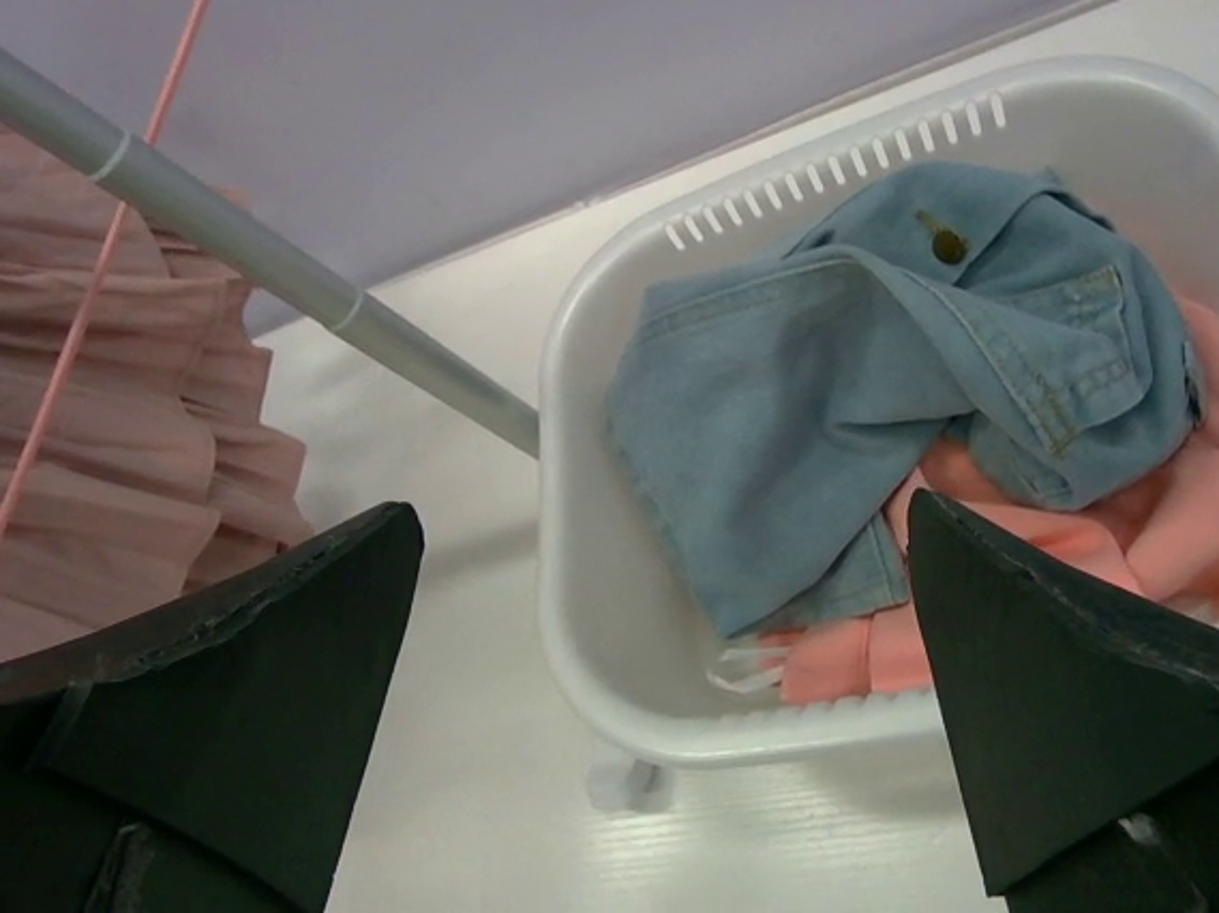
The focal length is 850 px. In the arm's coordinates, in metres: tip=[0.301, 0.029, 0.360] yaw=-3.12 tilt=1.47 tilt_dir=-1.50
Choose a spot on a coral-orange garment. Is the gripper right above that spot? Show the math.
Coral-orange garment: pixel (1183, 536)
Where the gripper would land: (913, 724)
Offset right in the picture ≈ 0.105 m
Offset up in the picture ≈ 0.072 m
Picture right, in the arm's axes = (cos(yaw), sin(yaw)) = (cos(-3.12), sin(-3.12)) = (-1.000, -0.022)
Picture up, in the arm's axes = (-sin(yaw), cos(yaw)) = (0.022, -1.000)
Move = offset right × picture right + offset up × picture up = 0.105 × (-1.000, -0.022) + 0.072 × (0.022, -1.000) = (-0.103, -0.074) m
New position = tip + move = (0.301, 0.029) + (-0.103, -0.074) = (0.198, -0.045) m
Distance to move = √((-0.103)² + (-0.074)²) = 0.127 m
Lined up (within 0.02 m)? 0.127 ≥ 0.02, so no
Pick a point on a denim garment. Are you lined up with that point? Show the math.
Denim garment: pixel (787, 382)
Where the gripper would land: (913, 724)
Offset right in the picture ≈ -0.031 m
Offset up in the picture ≈ 0.146 m
Picture right, in the arm's axes = (cos(yaw), sin(yaw)) = (cos(-3.12), sin(-3.12)) = (-1.000, -0.022)
Picture up, in the arm's axes = (-sin(yaw), cos(yaw)) = (0.022, -1.000)
Move = offset right × picture right + offset up × picture up = -0.031 × (-1.000, -0.022) + 0.146 × (0.022, -1.000) = (0.034, -0.145) m
New position = tip + move = (0.301, 0.029) + (0.034, -0.145) = (0.335, -0.116) m
Distance to move = √(0.034² + (-0.145)²) = 0.149 m
Lined up (within 0.02 m)? 0.149 ≥ 0.02, so no
